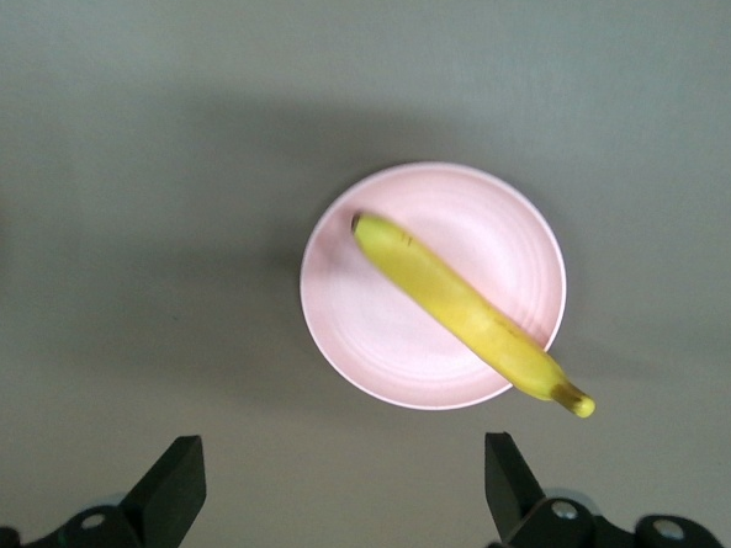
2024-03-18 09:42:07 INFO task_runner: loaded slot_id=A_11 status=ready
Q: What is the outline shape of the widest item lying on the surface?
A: The plate is round.
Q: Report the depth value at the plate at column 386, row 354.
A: 39.2 centimeters
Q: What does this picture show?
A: It shows a banana resting on a pink plate on a grey surface, with a black gripper at the bottom edge.
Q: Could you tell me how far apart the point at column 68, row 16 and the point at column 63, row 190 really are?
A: 13.3 centimeters
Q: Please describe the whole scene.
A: A yellow banana lies diagonally across a pink plate, with one end sticking out past the rim. The plate sits on a plain grey surface with soft shadows around it. Two black gripper fingers show at the bottom of the view.
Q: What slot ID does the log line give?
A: A_11
